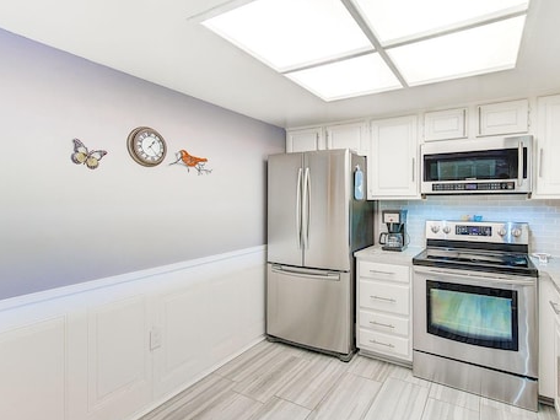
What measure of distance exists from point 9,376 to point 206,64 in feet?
6.18

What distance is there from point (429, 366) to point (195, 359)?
1.81m

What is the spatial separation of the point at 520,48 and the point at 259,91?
1617 millimetres

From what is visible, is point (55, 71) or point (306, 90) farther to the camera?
point (306, 90)

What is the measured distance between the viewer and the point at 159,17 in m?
1.42

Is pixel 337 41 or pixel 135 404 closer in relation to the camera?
pixel 337 41

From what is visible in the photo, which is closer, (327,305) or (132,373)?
(132,373)

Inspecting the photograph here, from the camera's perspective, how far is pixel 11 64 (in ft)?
5.31

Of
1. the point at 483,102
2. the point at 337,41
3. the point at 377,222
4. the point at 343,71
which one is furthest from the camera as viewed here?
the point at 377,222

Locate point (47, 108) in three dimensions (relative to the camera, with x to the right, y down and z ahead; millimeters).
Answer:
(-1203, -537, 1731)

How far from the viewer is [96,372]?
76.3 inches

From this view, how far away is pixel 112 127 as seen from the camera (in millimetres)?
1994

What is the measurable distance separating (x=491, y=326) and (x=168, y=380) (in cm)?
232

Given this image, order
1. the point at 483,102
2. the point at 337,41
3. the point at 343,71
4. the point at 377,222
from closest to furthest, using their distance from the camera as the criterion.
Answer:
the point at 337,41 → the point at 343,71 → the point at 483,102 → the point at 377,222

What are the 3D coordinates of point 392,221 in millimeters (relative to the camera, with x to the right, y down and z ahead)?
(1077, 105, 2785)

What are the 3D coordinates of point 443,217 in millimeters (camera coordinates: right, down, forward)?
(1557, 71, 2726)

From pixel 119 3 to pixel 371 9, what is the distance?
106cm

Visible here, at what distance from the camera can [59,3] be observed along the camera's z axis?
4.44ft

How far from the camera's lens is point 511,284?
1935 mm

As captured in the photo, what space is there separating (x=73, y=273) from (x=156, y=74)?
1293 millimetres

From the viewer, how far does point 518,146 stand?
6.83ft

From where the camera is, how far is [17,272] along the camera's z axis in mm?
1649

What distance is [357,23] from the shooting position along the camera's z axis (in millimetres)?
1336
